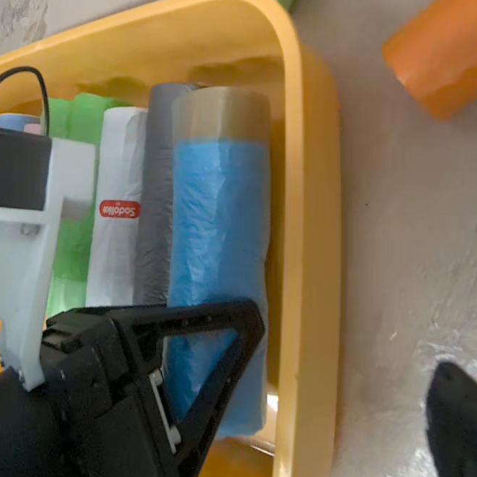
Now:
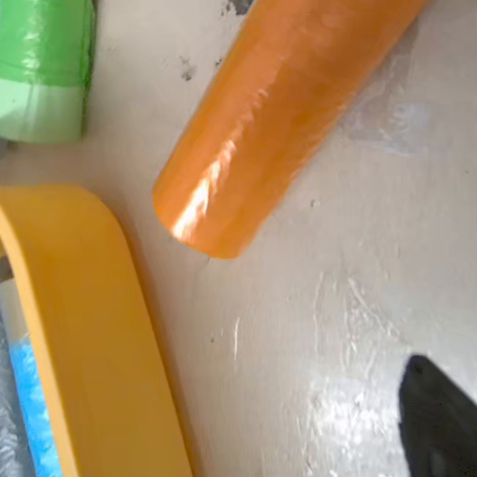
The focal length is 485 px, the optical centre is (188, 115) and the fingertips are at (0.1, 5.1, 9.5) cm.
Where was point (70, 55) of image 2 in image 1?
out of view
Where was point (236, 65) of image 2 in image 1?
out of view
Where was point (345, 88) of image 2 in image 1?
out of view
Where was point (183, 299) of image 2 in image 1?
[357, 163]
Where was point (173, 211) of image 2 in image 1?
[406, 62]
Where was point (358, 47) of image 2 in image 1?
out of view
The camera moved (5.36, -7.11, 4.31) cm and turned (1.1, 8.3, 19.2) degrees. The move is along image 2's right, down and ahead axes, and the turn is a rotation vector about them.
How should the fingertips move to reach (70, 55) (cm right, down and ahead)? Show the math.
In image 1: out of view, so can't triangulate
Depth by eye ≈ 23.5 cm
Right of the camera = (x - centre x) · depth / focal length = (70 - 188) · 23.5 / 485 = -5.7 cm
Down from the camera = (y - centre y) · depth / focal length = (55 - 115) · 23.5 / 485 = -2.9 cm
Offset = (right, down, depth) - fingertips = (-5.7, -2.9, 23.5) - (0.1, 5.1, 9.5) = (-5.8, -8.0, 14.0) cm
Between the fingers? no
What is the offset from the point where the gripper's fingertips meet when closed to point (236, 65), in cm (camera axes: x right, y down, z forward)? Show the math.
In image 1: out of view, so can't triangulate
Depth by eye ≈ 15.5 cm
Right of the camera = (x - centre x) · depth / focal length = (236 - 188) · 15.5 / 485 = 1.5 cm
Down from the camera = (y - centre y) · depth / focal length = (65 - 115) · 15.5 / 485 = -1.6 cm
Offset = (right, down, depth) - fingertips = (1.5, -1.6, 15.5) - (0.1, 5.1, 9.5) = (1.4, -6.7, 6.0) cm
Between the fingers? no
